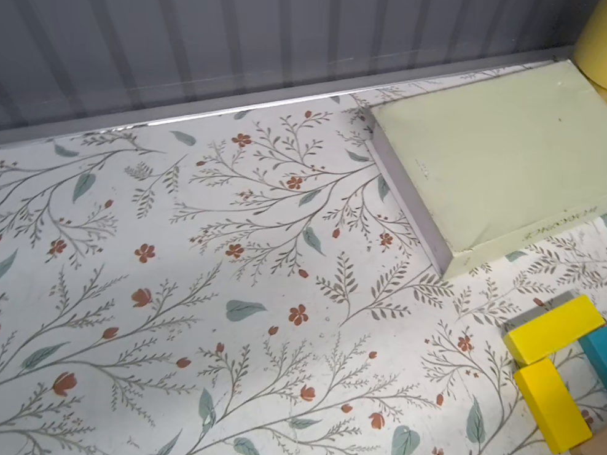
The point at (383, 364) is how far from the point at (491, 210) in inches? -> 6.3 inches
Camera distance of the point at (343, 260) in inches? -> 14.7 inches
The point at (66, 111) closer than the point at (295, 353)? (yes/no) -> No
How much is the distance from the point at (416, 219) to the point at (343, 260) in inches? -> 3.2 inches
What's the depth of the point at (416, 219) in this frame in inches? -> 15.1 inches
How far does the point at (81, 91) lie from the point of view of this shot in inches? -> 18.6 inches
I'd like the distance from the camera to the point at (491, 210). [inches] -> 13.8 inches
